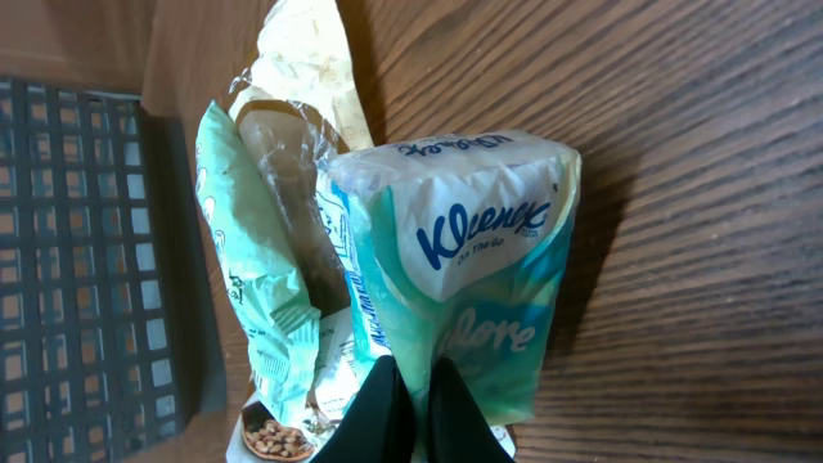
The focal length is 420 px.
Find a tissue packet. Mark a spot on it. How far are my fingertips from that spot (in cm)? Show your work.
Where the fingertips would meet: pixel (409, 380), depth ≈ 9.5 cm
Tissue packet: pixel (446, 207), depth ≈ 7.5 cm
Ahead = object depth - fingertip depth = 7.5 - 9.5 = -2.0 cm
Right of the fingertips ≈ 0.7 cm
Down from the fingertips ≈ -3.8 cm
Distance = √(ahead² + right² + down²) = √((-2.0)² + 0.7² + (-3.8)²) = 4.4 cm
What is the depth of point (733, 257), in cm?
8.5
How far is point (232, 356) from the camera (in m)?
0.373
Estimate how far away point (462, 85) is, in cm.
14.0
